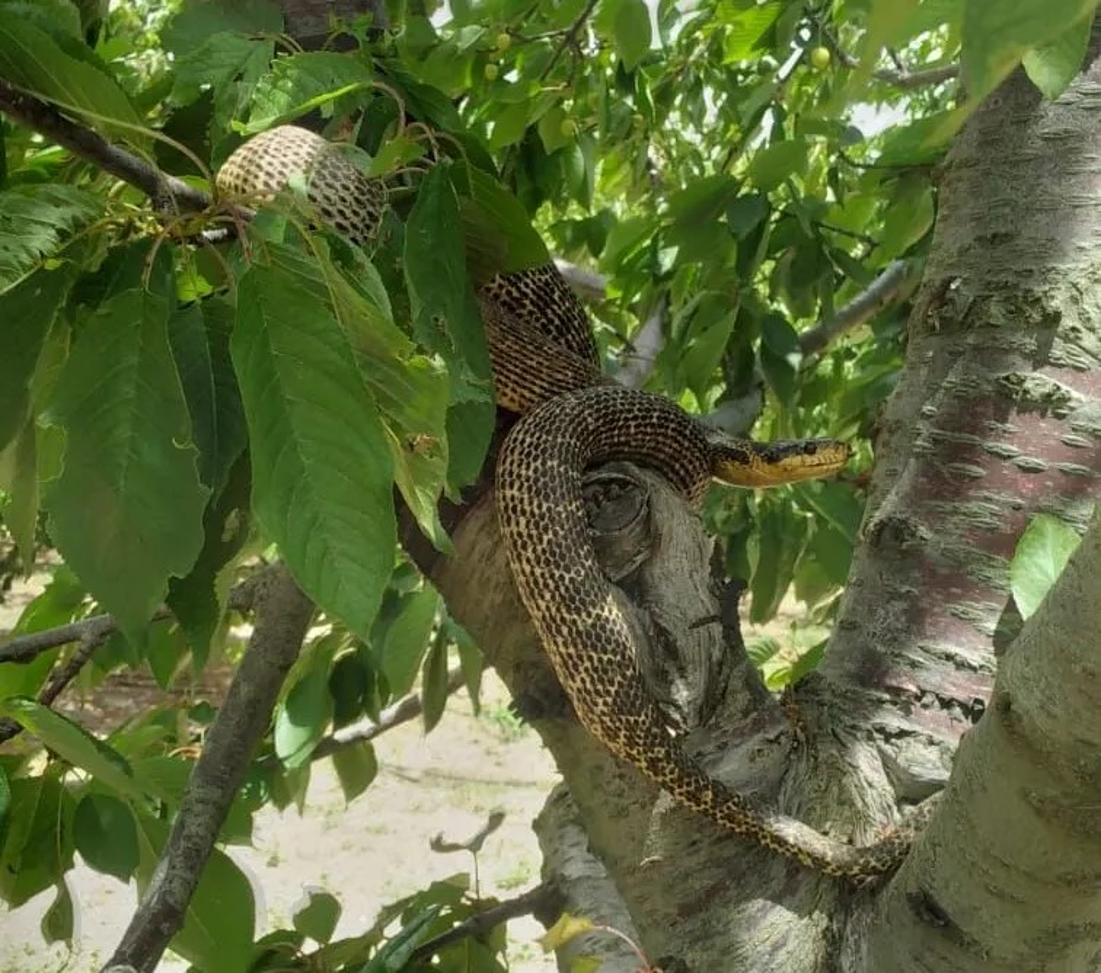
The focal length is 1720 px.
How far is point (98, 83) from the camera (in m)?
0.532
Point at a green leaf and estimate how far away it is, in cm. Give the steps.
Location: (315, 439)
Opposite edges: (268, 243), (364, 637)
Size in pixels = sqrt((364 - 268)^2 + (637 - 243)^2) = 406 px
Actual size ≈ 12.2 cm
Depth = focal length * actual size / size in pixels = 1720 * 12.2 / 406 = 51.7 cm
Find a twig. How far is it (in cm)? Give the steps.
Location: (372, 726)
Opposite edges: (262, 768), (462, 682)
Size in pixels = sqrt((462 - 262)^2 + (768 - 682)^2) = 218 px
Actual size ≈ 14.8 cm
Depth = focal length * actual size / size in pixels = 1720 * 14.8 / 218 = 116.8 cm
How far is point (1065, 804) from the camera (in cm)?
58.8
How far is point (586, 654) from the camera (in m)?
0.758
